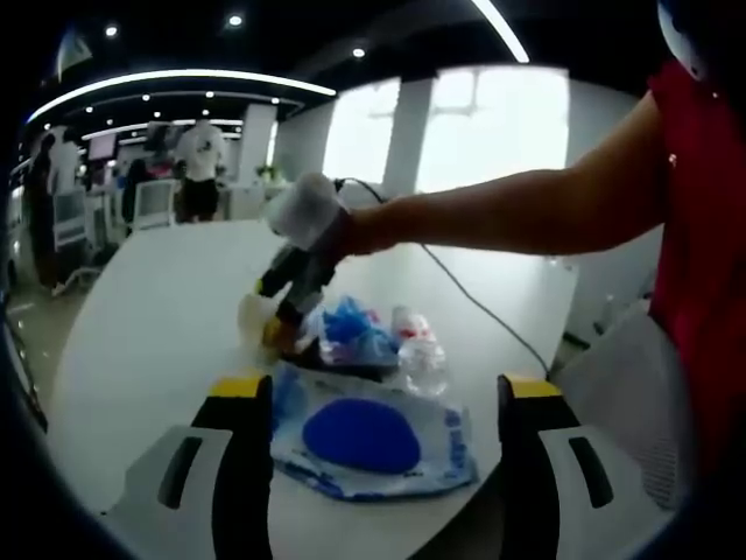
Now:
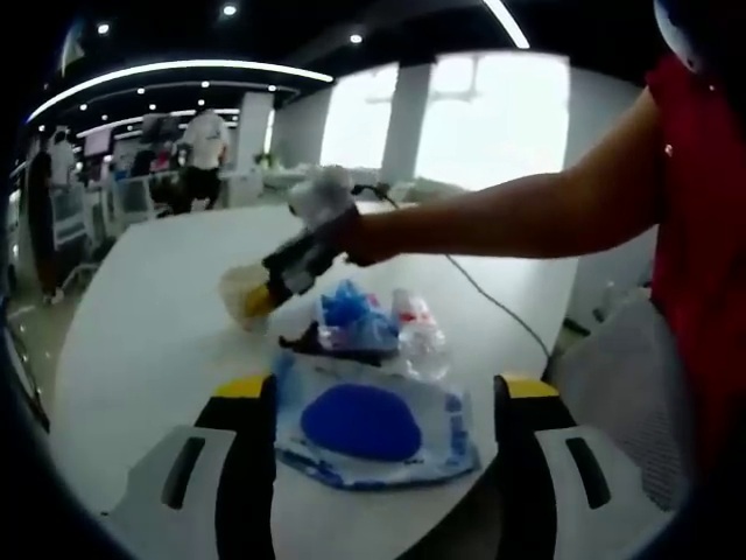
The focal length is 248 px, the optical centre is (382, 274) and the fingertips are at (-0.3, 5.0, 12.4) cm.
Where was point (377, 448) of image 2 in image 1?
[376, 461]
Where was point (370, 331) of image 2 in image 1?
[371, 347]
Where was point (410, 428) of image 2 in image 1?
[410, 442]
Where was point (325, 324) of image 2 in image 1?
[327, 340]
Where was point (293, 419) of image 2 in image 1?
[294, 431]
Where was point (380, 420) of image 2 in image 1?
[380, 434]
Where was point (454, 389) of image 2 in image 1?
[453, 404]
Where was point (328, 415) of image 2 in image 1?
[329, 428]
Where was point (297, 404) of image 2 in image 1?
[299, 417]
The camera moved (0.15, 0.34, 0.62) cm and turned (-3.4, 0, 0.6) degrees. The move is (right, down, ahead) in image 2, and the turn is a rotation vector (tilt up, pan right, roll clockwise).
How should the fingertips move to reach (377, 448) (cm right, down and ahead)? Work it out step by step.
Same point in image 1: (376, 461)
Lens distortion: too large to triangulate
Depth ≈ 18.1 cm
Right of the camera ≈ -0.5 cm
Down from the camera ≈ 15.5 cm
Offset = (right, down, depth) - fingertips = (-0.5, 15.5, 18.1) - (-0.3, 5.0, 12.4) = (-0.2, 10.5, 5.7) cm
Is that point where the fingertips would close? no
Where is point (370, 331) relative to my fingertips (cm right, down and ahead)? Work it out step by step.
Same point in image 1: (371, 347)
Lens distortion: small
Without the rotation = (371, 347) rotated by (3.4, 0, -0.6) degrees = (372, 331)
Disparity in x = 372 - 370 = 2 px, too small to triangulate
Depth ≈ 29.8 cm
Right of the camera ≈ -1.5 cm
Down from the camera ≈ 7.0 cm
Offset = (right, down, depth) - fingertips = (-1.5, 7.0, 29.8) - (-0.3, 5.0, 12.4) = (-1.2, 2.0, 17.4) cm
Is that point where the fingertips would close? no
